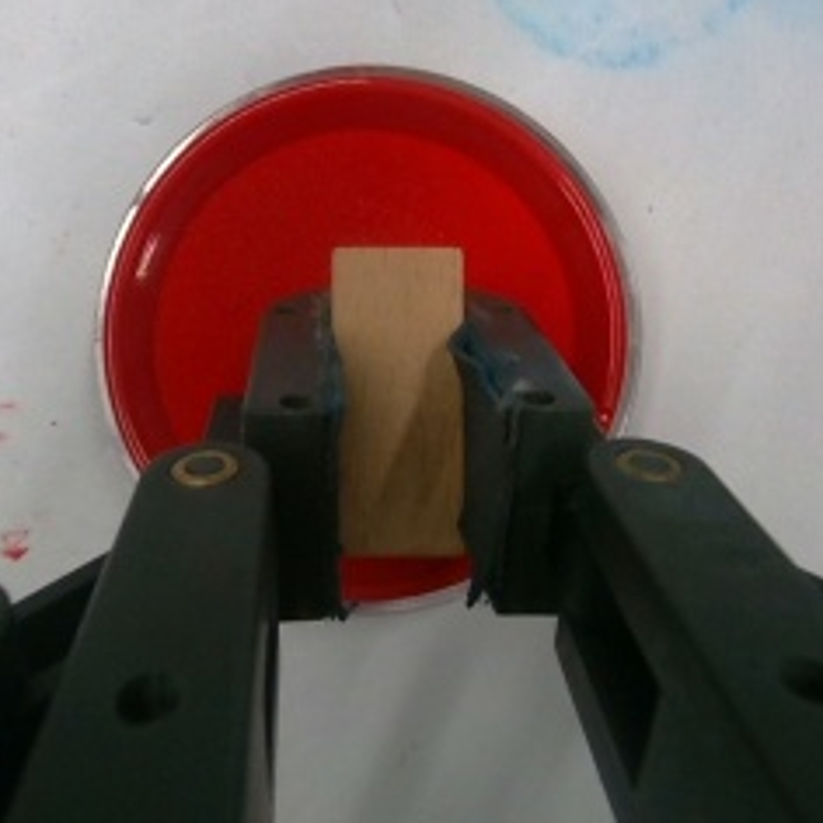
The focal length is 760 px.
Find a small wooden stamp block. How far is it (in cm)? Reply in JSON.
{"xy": [399, 395], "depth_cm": 9.5}
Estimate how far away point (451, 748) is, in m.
0.122
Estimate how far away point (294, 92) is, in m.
0.110
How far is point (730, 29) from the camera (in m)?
0.117
